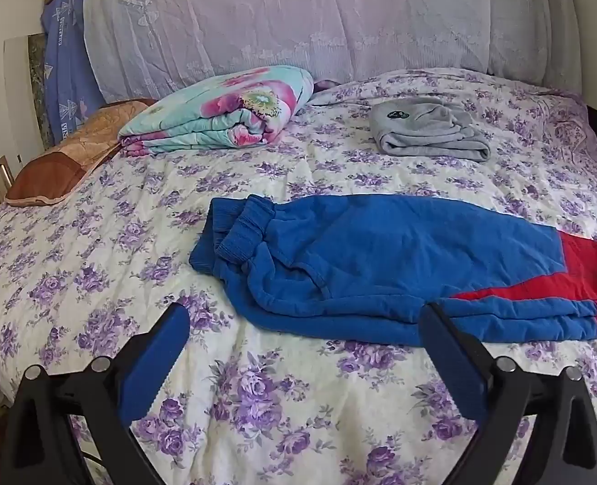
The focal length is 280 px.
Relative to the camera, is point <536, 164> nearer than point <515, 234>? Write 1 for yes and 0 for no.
0
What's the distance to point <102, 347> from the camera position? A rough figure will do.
About 191 mm
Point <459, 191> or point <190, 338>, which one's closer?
Point <190, 338>
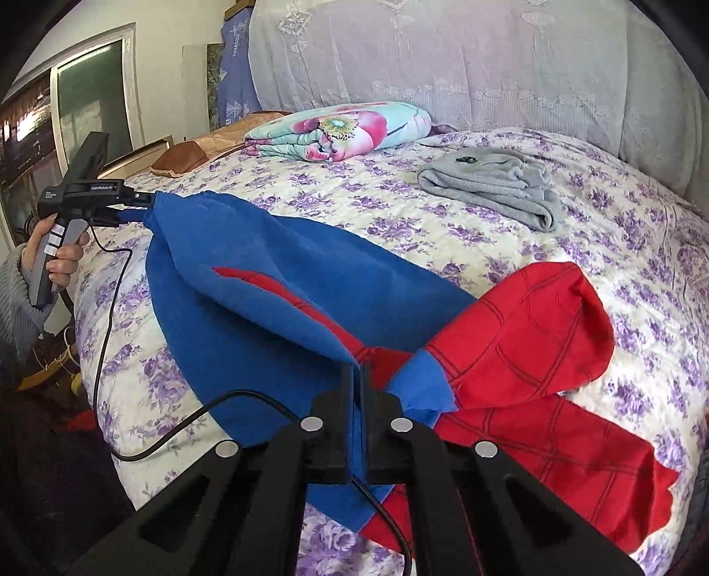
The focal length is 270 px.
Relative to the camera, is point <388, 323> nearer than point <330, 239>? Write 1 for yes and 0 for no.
1
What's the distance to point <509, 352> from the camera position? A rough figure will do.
About 162 mm
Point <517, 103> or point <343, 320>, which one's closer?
Point <343, 320>
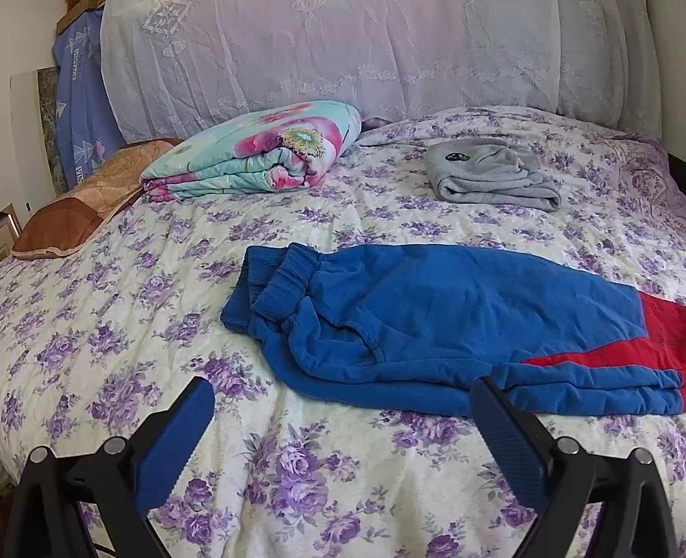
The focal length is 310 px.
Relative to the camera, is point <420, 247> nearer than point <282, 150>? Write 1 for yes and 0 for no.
1
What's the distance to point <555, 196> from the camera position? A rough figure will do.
About 453 mm
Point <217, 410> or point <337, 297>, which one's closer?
Point <217, 410>
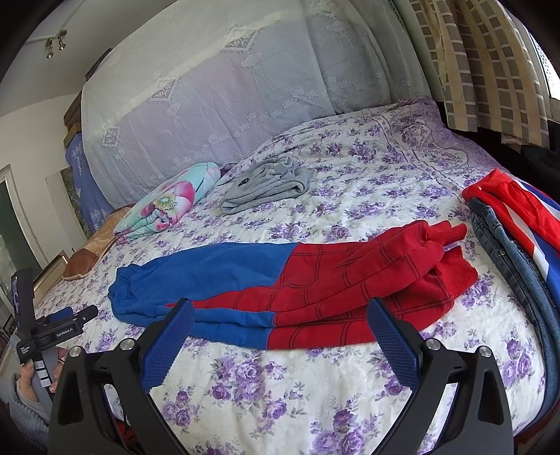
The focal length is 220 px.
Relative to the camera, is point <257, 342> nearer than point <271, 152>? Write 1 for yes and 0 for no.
1
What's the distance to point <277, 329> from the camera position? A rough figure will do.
About 215 mm
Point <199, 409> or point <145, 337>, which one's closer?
Point <145, 337>
